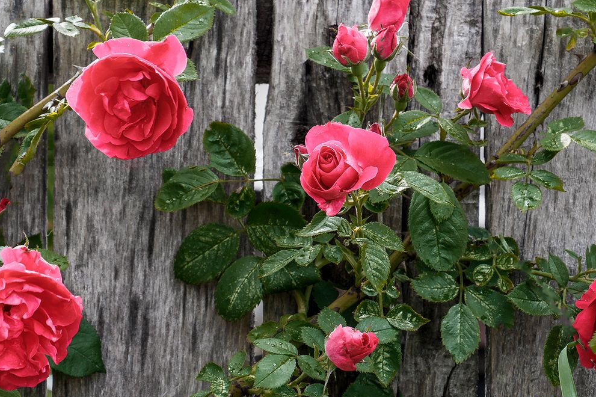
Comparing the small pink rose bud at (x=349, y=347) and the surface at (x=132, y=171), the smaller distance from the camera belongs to the small pink rose bud at (x=349, y=347).
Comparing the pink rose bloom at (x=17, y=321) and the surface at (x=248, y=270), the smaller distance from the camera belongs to the pink rose bloom at (x=17, y=321).
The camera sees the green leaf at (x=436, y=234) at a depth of twenty-six inches.
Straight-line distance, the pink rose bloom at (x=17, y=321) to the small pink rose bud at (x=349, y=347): eight inches.
